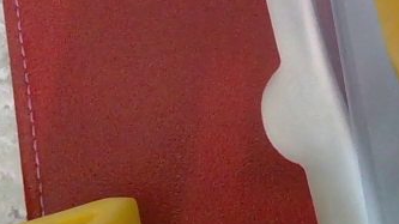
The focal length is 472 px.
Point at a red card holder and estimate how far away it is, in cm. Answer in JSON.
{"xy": [142, 108], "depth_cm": 10.1}
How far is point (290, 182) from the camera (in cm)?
10.1
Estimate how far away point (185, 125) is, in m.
0.101
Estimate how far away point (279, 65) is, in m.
0.109
